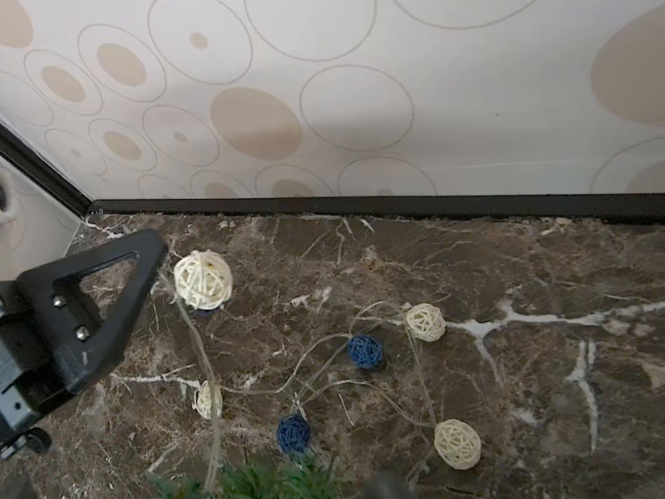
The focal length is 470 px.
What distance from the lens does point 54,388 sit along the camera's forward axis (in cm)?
22.1

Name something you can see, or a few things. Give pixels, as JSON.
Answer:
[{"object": "string lights", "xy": [426, 322]}]

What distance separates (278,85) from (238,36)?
6.1cm

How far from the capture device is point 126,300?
0.237 metres

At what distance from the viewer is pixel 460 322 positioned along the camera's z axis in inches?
17.05

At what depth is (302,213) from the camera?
0.567 meters

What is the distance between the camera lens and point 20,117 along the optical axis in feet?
1.944

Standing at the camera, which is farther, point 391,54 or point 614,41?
point 391,54

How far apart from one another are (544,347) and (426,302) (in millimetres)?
88

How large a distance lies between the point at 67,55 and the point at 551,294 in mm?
507

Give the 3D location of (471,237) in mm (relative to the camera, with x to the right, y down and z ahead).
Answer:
(114, -11, 466)

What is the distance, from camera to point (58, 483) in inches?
19.07

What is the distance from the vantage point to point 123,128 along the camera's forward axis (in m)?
0.563

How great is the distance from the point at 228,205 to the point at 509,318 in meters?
0.352

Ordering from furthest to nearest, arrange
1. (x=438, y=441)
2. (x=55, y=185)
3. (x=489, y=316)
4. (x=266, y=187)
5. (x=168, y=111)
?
(x=55, y=185), (x=266, y=187), (x=168, y=111), (x=489, y=316), (x=438, y=441)

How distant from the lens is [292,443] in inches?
16.56

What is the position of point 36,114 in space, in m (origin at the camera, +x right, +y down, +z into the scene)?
(-0.411, -0.179, 0.575)

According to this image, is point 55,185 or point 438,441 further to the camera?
point 55,185
